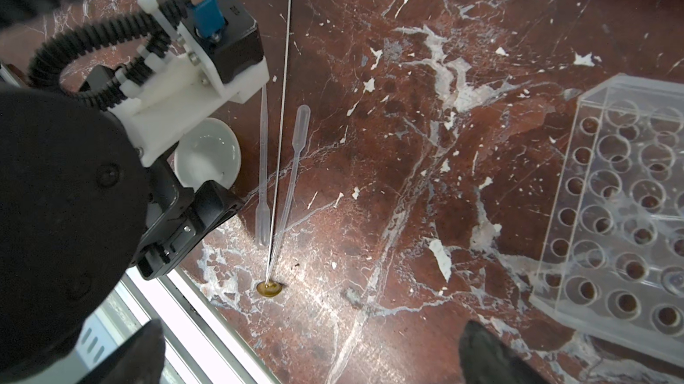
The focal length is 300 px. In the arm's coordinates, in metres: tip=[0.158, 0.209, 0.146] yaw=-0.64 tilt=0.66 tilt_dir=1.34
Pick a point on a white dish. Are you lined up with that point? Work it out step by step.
White dish: pixel (207, 154)
Where the gripper would land, going straight down: (358, 258)
Offset right in the picture ≈ -0.135 m
Offset up in the picture ≈ 0.082 m
Picture right, in the arm's axes = (cos(yaw), sin(yaw)) = (cos(-0.64), sin(-0.64)) = (0.802, -0.597)
Picture up, in the arm's axes = (-sin(yaw), cos(yaw)) = (0.597, 0.802)
Move = offset right × picture right + offset up × picture up = -0.135 × (0.802, -0.597) + 0.082 × (0.597, 0.802) = (-0.059, 0.146) m
Target = tip + move = (0.158, 0.209) + (-0.059, 0.146) = (0.099, 0.355) m
Length of the move = √((-0.059)² + 0.146²) = 0.157 m
Lined up (within 0.02 m)? 0.157 ≥ 0.02, so no
